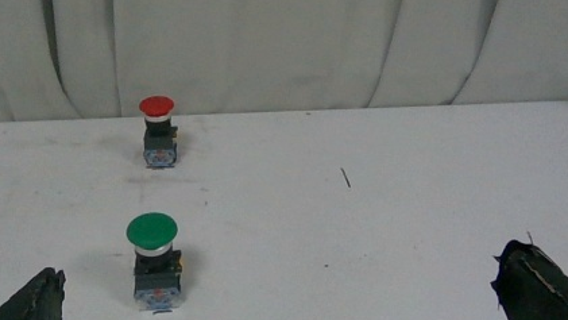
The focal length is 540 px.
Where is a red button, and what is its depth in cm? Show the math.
Location: (157, 105)
Opposite edges: (139, 106), (173, 106)
Size in the image = 173 - 139 = 34 px
Real size ≈ 3.7 cm
Distance from the camera = focal length · real size / size in the image = 540 · 3.7 / 34 = 58.8 cm
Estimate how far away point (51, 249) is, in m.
0.502
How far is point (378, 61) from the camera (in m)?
0.685
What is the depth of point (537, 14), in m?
0.649
